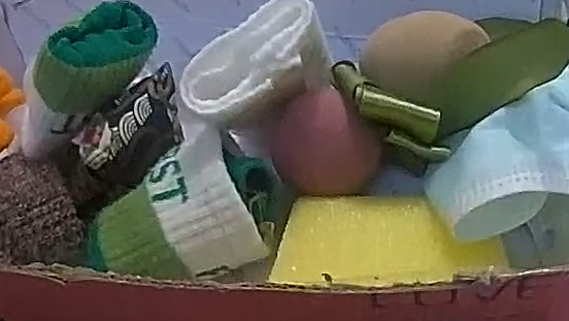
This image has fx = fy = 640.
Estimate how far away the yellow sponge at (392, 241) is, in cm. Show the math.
Actual size ≈ 6.5 cm
Endpoints: (280, 241), (499, 241)
Size in pixels = 499 - 280 = 219 px
Distance = focal length * actual size / size in pixels = 640 * 6.5 / 219 = 19.0 cm
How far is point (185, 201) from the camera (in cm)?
19.6
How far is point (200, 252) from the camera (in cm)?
19.4
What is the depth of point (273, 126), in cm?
21.1
